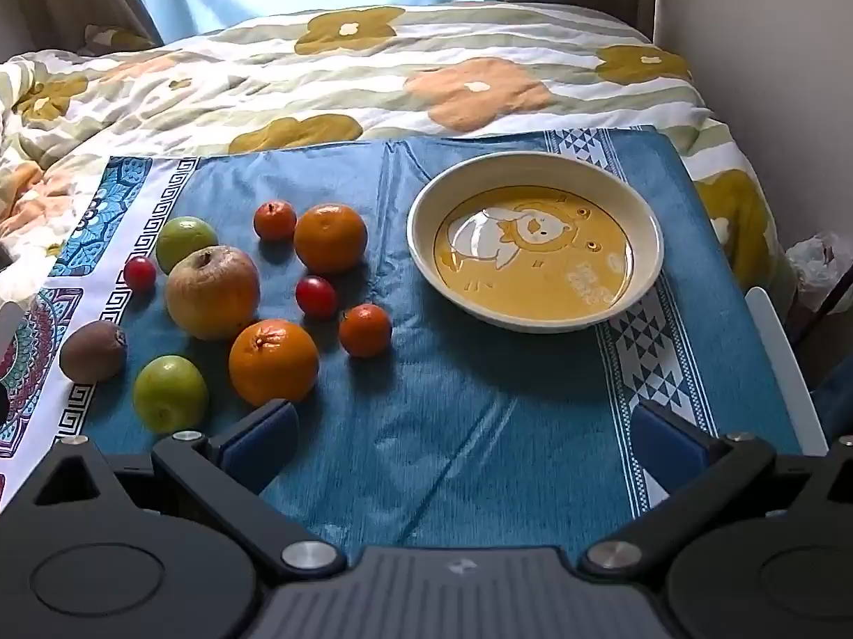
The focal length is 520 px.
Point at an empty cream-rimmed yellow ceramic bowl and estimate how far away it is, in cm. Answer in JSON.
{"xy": [651, 245], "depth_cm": 39.2}
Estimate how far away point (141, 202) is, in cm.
48.7
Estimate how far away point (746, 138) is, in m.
1.064
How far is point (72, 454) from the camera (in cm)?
6.9
